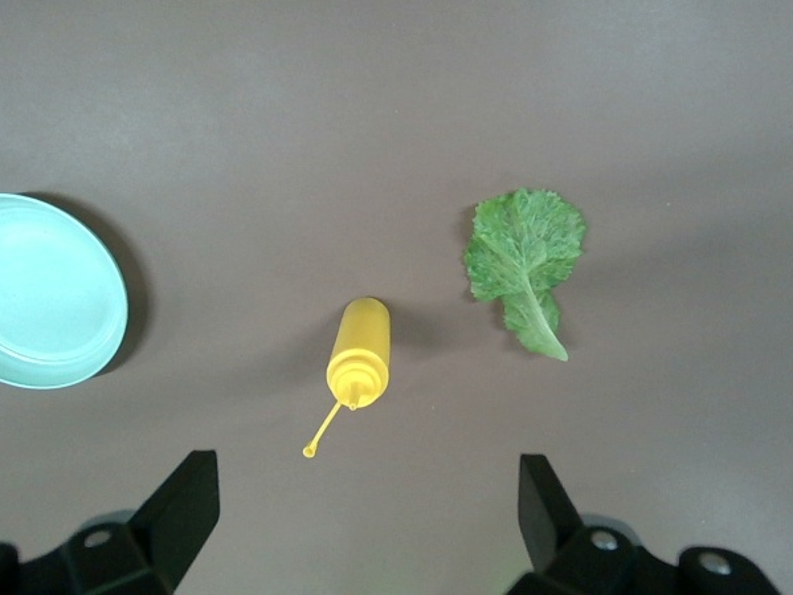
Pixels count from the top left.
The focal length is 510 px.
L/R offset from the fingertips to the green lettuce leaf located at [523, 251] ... 12.4 centimeters to the right
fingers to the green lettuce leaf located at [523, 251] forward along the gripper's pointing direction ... 32.7 centimeters
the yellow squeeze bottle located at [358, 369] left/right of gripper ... left
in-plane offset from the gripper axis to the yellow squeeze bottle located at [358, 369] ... 2.4 centimeters to the left, 3.2 centimeters down
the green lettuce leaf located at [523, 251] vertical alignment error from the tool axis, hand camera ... 4.9 centimeters up
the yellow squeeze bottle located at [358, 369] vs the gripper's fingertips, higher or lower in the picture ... higher
